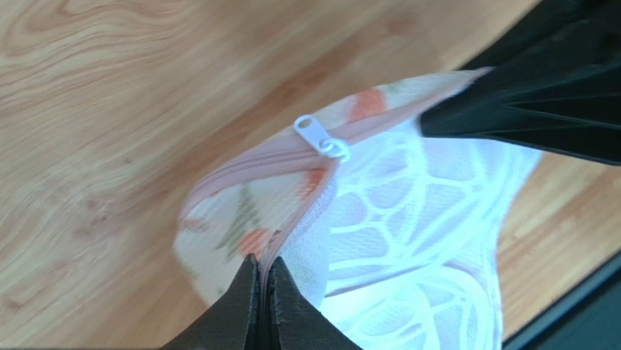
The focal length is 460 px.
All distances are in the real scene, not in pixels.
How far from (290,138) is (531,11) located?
9.3cm

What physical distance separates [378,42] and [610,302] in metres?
0.305

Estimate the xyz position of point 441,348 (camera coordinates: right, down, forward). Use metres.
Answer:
(0.077, 0.104, 0.276)

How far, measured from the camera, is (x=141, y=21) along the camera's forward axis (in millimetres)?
262

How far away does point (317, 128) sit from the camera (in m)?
0.165

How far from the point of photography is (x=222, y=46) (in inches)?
10.96

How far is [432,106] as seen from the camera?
0.643 feet

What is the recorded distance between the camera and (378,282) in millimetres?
258

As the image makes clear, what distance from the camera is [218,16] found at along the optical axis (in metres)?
0.275

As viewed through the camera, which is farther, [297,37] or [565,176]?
[565,176]

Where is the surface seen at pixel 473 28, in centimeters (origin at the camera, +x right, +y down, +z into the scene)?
(11.0, -9.9, 33.1)

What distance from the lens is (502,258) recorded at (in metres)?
0.369

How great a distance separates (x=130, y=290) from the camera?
0.280 metres

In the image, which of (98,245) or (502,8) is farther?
(502,8)

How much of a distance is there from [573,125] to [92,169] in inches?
9.54

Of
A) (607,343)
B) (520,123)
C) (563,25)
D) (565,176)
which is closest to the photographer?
(563,25)

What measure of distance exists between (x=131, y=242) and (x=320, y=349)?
0.229 m

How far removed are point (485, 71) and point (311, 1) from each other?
147 mm

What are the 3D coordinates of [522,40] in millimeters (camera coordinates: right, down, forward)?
(73, -46, 169)

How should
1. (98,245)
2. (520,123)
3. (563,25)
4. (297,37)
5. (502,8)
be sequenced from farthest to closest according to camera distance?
(502,8) > (297,37) > (98,245) > (520,123) > (563,25)

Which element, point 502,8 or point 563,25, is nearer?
point 563,25

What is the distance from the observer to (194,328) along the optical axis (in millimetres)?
85

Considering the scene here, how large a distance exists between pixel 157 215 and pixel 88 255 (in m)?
0.049
